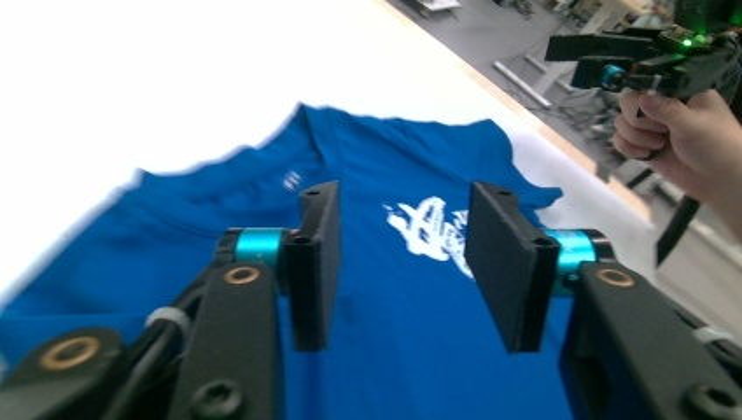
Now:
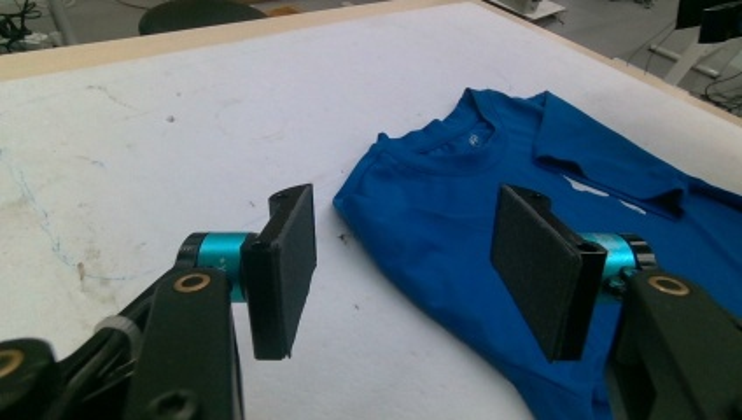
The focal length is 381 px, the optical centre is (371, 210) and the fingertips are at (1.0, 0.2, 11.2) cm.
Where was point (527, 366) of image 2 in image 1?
out of view
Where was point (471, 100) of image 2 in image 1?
[304, 120]
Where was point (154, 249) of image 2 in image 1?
out of view
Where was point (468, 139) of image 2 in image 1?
[282, 179]
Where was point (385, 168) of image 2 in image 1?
[132, 232]
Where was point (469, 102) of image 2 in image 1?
[302, 122]
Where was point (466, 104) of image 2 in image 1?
[298, 124]
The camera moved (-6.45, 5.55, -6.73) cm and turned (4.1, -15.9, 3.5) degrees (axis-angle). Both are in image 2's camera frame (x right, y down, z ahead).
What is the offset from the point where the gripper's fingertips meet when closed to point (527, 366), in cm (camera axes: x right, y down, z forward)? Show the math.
Same point in image 1: out of view, so can't triangulate
Depth ≈ 17.6 cm
Right of the camera = (x - centre x) · depth / focal length = (527 - 371) · 17.6 / 381 = 7.2 cm
Down from the camera = (y - centre y) · depth / focal length = (366 - 210) · 17.6 / 381 = 7.2 cm
Offset = (right, down, depth) - fingertips = (7.2, 7.2, 17.6) - (1.0, 0.2, 11.2) = (6.2, 7.0, 6.4) cm
Between the fingers? no
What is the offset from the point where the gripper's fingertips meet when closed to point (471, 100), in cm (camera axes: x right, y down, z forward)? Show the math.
Same point in image 1: (304, 120)
Lens distortion: small
With the camera's turn undone = (304, 120) rotated by (-4.1, 15.9, -3.5) degrees = (406, 150)
Parallax in x = 406 - 471 = -65 px
Pixels from centre = 406 - 371 = 35 px
Depth = (focal length · move right - pixels from centre · move ahead) / parallax = (381 · (-6.45) - 35 · (-6.73)) / (-65) = (-2457.45 - (-235.55)) / (-65) = -2221.9 / (-65) = 34.2 cm
Right of the camera = (x - centre x) · depth / focal length = (471 - 371) · 34.2 / 381 = 9.0 cm
Down from the camera = (y - centre y) · depth / focal length = (100 - 210) · 34.2 / 381 = -9.9 cm
Offset = (right, down, depth) - fingertips = (9.0, -9.9, 34.2) - (1.0, 0.2, 11.2) = (8.0, -10.1, 23.0) cm
Between the fingers? no
